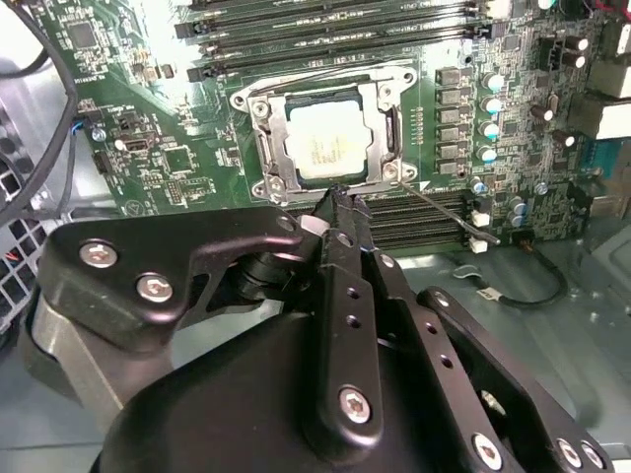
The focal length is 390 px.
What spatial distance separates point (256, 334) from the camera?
7.7 centimetres

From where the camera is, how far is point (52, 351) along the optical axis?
0.071 metres

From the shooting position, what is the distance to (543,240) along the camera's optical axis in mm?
264

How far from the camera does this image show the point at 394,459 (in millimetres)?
64

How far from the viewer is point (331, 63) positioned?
0.678 feet

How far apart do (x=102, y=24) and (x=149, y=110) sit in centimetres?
4.7

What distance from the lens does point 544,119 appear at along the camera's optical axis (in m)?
0.211

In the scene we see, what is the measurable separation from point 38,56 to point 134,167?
74 millimetres

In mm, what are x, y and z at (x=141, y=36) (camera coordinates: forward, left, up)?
(203, 90, 104)

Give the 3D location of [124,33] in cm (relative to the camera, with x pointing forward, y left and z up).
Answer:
(20.2, 9.9, 10.5)

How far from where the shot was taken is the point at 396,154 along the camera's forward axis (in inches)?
9.05

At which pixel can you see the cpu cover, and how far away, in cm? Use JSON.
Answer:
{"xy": [271, 138], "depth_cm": 22.4}

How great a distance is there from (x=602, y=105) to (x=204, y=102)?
8.15 inches

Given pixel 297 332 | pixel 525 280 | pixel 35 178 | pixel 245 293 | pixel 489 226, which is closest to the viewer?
pixel 297 332

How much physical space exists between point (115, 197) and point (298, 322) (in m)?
0.214

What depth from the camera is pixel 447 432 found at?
0.218 feet

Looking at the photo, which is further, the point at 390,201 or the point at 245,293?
the point at 390,201

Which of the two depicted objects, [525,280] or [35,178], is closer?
[35,178]
